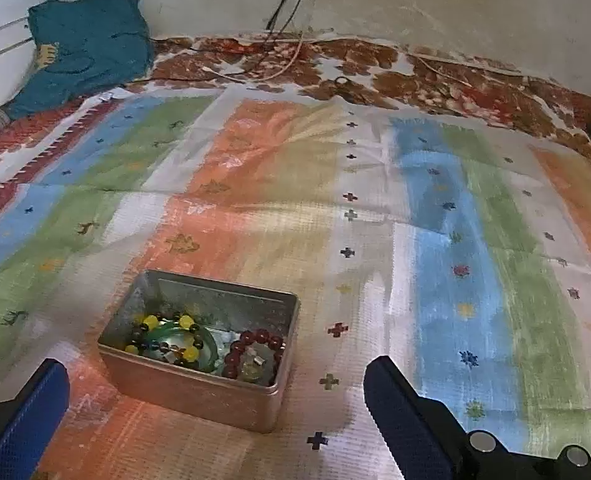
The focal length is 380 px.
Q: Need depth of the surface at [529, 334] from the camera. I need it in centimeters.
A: 35.9 centimeters.
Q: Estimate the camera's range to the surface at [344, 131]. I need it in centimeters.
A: 67.5 centimeters.
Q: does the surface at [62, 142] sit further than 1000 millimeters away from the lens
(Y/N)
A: N.
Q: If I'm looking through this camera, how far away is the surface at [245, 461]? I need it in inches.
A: 9.7 inches.
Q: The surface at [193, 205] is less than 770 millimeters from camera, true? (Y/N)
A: Y.
